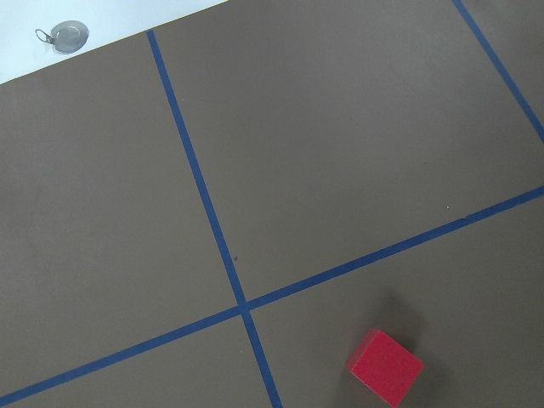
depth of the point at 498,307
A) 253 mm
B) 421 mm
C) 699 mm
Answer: B)
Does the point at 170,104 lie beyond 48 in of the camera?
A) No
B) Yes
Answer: A)
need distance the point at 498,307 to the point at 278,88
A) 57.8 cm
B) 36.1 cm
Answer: B)
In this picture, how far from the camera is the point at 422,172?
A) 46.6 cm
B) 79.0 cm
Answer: A)
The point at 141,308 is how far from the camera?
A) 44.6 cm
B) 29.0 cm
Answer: A)
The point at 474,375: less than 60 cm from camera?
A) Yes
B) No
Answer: A)
